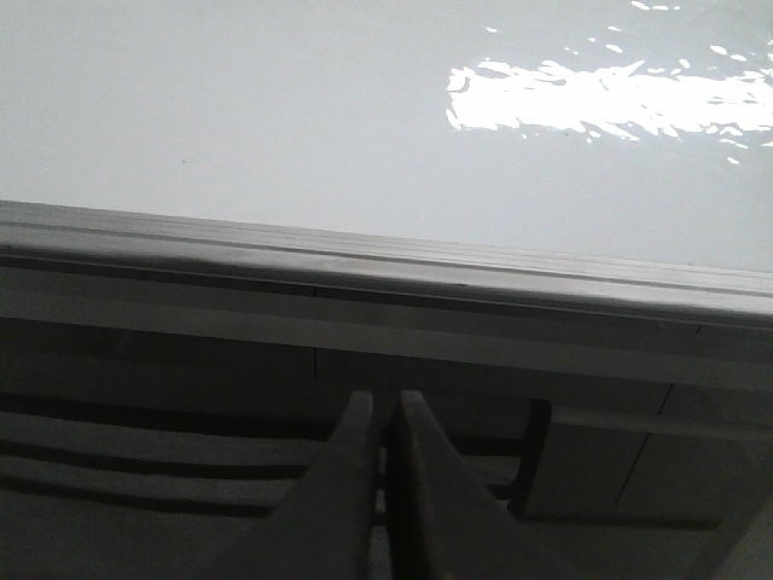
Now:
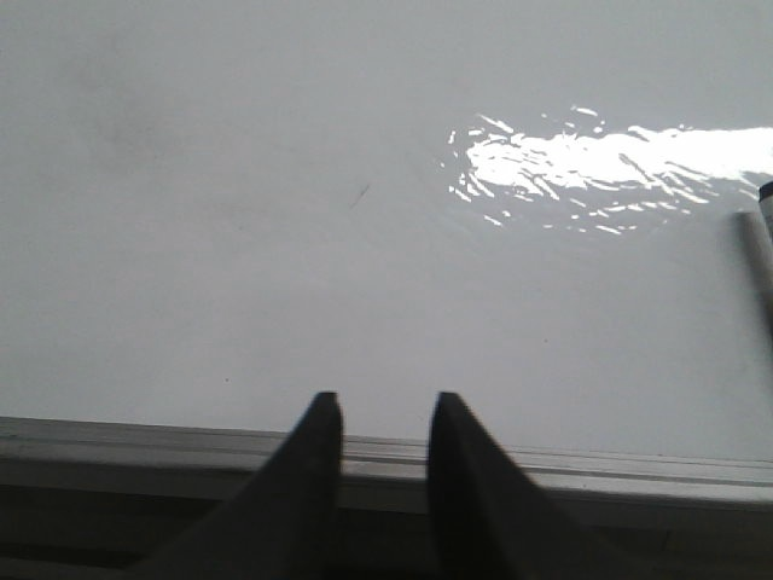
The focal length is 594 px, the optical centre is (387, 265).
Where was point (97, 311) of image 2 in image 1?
[24, 69]
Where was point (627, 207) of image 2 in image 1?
out of view
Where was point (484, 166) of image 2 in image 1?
out of view
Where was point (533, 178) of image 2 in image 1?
out of view
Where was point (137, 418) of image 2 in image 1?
[70, 195]
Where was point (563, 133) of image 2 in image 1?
out of view
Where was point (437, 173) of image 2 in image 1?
out of view
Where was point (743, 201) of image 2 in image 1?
out of view
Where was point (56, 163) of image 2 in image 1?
out of view
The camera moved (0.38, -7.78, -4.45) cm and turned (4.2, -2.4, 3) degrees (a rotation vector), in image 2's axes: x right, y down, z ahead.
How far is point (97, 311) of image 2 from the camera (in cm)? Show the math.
Match in image 1: (24, 69)
Lens distortion: small
Without the rotation = (24, 69) rotated by (-4.2, 2.4, -3) degrees = (56, 138)
Parallax in y = 138 − 311 = -173 px
Pixels from centre = 138 − 265 = -127 px
Depth = (focal length × move down − pixels from centre × move ahead) / parallax = (594 × (-7.78) − (-127) × (-4.45)) / (-173) = (-4621.32 − 565.15) / (-173) = -5186.47 / (-173) = 30.0 cm
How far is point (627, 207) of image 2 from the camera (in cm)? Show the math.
Match in image 1: out of view, so can't triangulate
Depth by eye ≈ 29.7 cm
